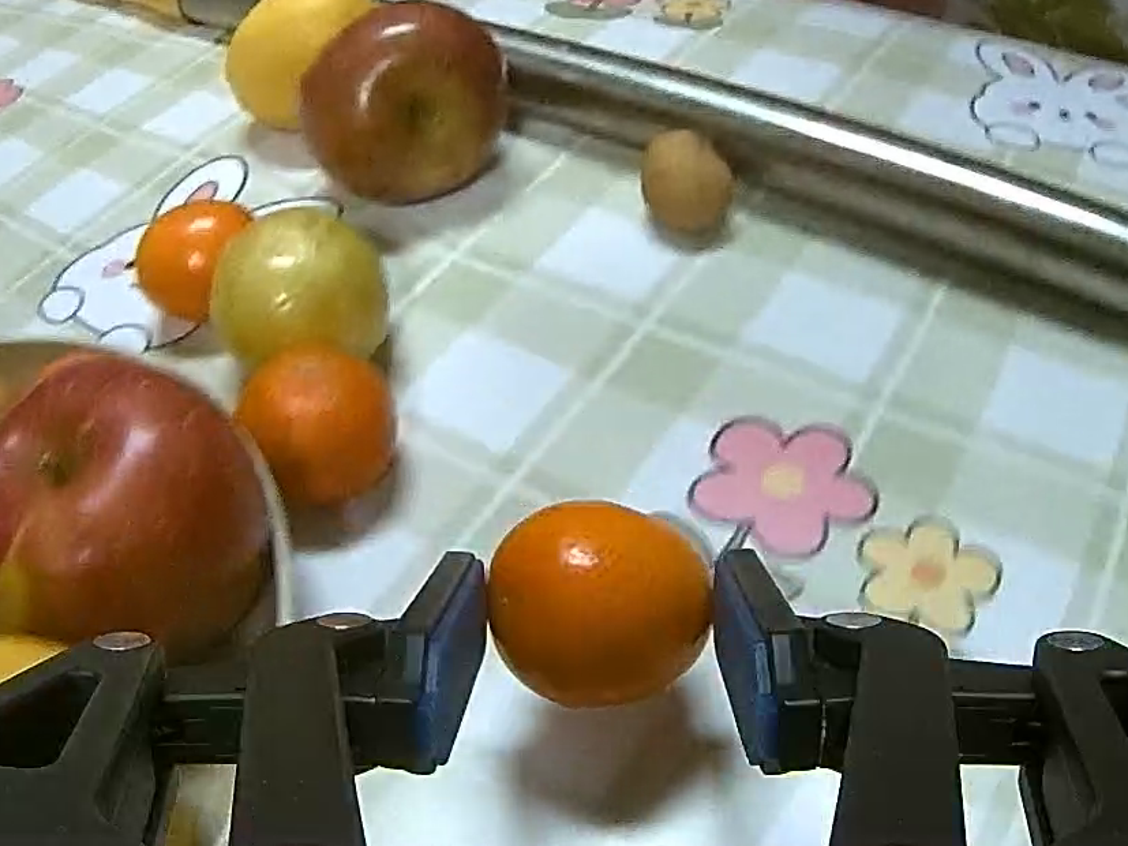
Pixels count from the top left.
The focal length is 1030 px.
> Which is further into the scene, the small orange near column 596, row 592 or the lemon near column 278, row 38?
lemon
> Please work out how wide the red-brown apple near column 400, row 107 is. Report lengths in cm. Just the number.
6.3
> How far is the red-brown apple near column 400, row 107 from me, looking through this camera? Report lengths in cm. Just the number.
29.0
